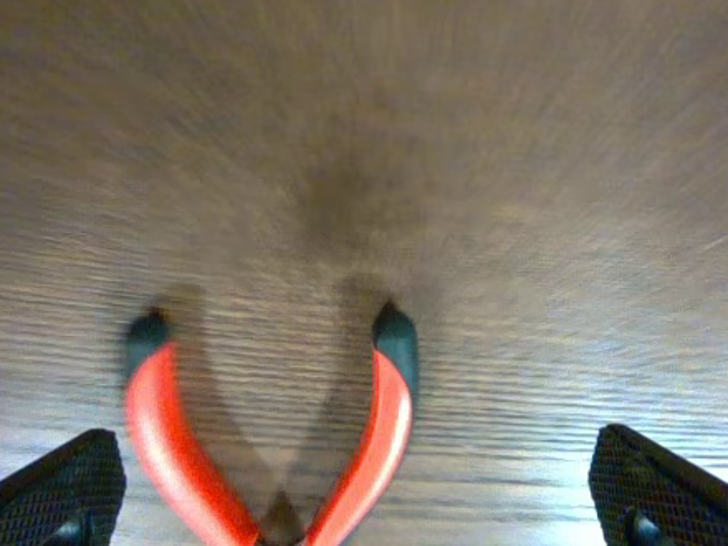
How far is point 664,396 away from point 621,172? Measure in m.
Somewhere around 0.066 m.

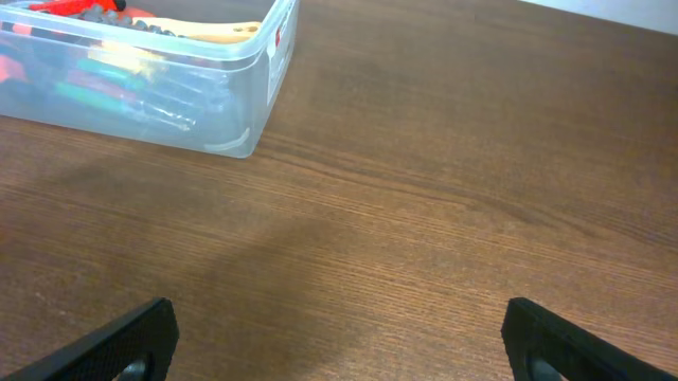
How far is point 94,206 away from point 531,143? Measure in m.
Somewhere around 0.361 m.

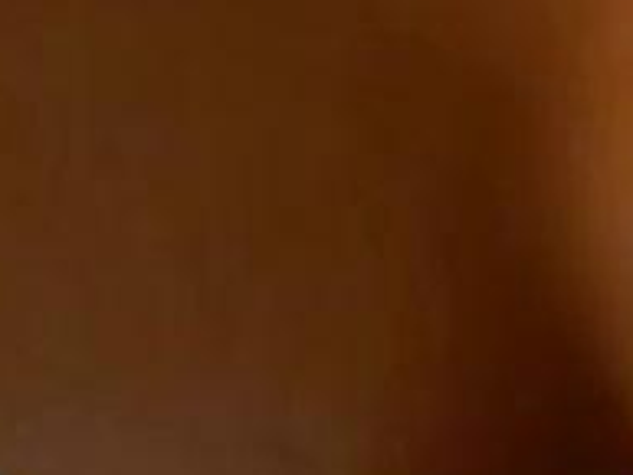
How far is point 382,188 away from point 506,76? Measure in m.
Somewhere around 0.022 m.

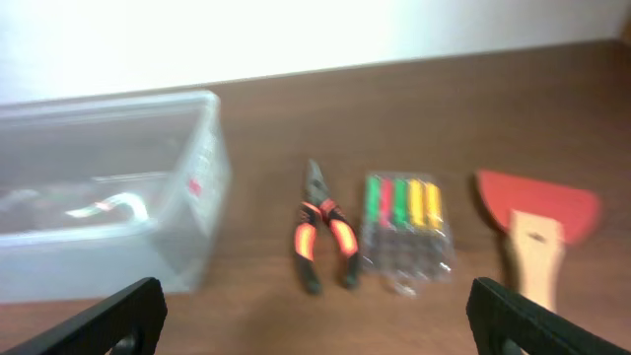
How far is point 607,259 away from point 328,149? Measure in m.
Somewhere around 0.284 m.

